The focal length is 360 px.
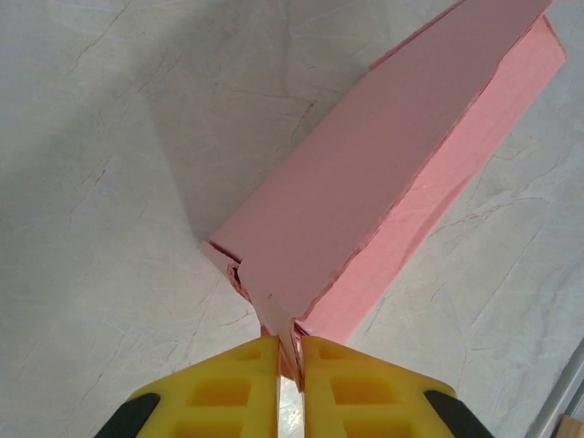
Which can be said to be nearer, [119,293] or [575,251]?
[119,293]

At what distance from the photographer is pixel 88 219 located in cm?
18.2

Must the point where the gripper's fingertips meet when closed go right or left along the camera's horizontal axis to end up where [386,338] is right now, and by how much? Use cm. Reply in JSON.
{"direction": "right", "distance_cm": 6.3}

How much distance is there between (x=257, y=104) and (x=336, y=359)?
0.167m

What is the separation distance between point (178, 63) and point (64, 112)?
0.064 meters

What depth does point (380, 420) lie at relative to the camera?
58 millimetres

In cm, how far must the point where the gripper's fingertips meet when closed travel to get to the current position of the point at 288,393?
13.5

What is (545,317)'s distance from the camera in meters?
0.269

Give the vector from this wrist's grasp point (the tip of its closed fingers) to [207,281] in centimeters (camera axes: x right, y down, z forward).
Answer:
(-4.5, -0.1, 10.6)

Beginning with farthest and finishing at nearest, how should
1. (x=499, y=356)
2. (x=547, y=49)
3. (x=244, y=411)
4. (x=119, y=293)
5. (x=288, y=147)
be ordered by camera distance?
(x=499, y=356), (x=288, y=147), (x=119, y=293), (x=547, y=49), (x=244, y=411)

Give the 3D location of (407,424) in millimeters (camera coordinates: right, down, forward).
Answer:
(19, 33, 57)

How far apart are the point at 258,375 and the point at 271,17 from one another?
20.8 cm

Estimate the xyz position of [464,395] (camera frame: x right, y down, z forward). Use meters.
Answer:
(0.124, 0.122, 0.247)

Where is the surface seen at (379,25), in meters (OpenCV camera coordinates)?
(0.061, -0.128, 0.234)

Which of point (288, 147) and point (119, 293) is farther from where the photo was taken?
point (288, 147)

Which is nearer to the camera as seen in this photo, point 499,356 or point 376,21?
point 376,21

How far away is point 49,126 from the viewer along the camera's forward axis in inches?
7.01

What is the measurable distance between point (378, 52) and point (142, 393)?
237mm

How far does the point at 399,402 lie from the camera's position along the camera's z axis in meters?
0.061

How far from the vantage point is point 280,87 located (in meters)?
0.214

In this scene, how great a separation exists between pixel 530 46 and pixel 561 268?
0.756 ft

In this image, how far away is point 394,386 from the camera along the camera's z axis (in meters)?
0.065

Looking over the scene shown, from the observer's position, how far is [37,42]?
6.98 inches

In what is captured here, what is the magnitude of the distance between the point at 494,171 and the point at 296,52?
0.541 feet

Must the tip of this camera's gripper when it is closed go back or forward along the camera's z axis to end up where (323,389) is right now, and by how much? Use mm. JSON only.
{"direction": "back", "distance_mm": 28}

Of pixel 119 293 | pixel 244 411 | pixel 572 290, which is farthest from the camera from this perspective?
pixel 572 290

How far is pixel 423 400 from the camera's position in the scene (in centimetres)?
6.0
